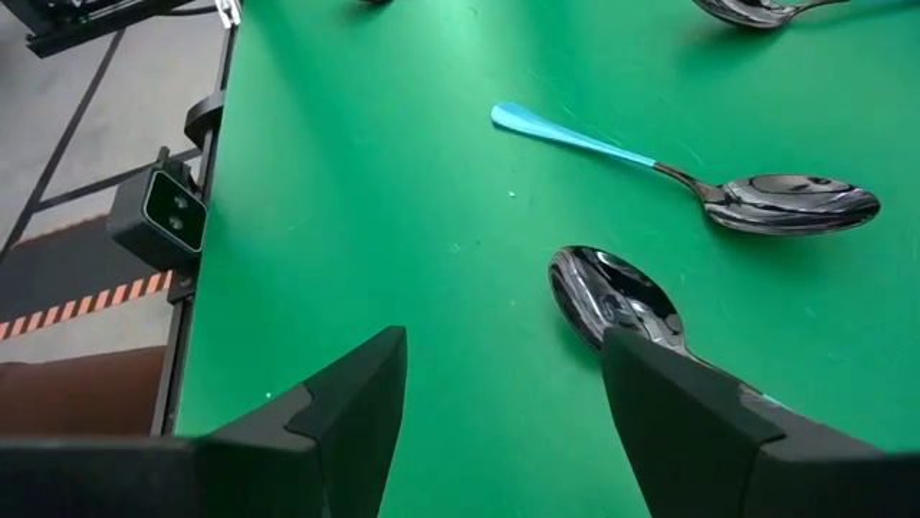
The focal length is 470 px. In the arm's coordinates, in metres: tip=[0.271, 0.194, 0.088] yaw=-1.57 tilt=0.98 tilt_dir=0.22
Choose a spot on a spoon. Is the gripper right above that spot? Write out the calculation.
Spoon: at (768, 203)
Where the gripper would land: (563, 435)
Error right in the image ≈ 0.100 m
Error up in the image ≈ 0.088 m
Image right, in the arm's axes = (cos(yaw), sin(yaw)) = (cos(-1.57), sin(-1.57)) = (0.001, -1.000)
Image up, in the arm's axes = (-sin(yaw), cos(yaw)) = (1.000, 0.001)
Move = error right × image right + error up × image up = 0.100 × (0.001, -1.000) + 0.088 × (1.000, 0.001) = (0.088, -0.100) m
Target = tip + move = (0.271, 0.194) + (0.088, -0.100) = (0.359, 0.094) m
Length of the move = √(0.088² + (-0.100)²) = 0.133 m
Lined up (within 0.02 m)? 0.133 ≥ 0.02, so no
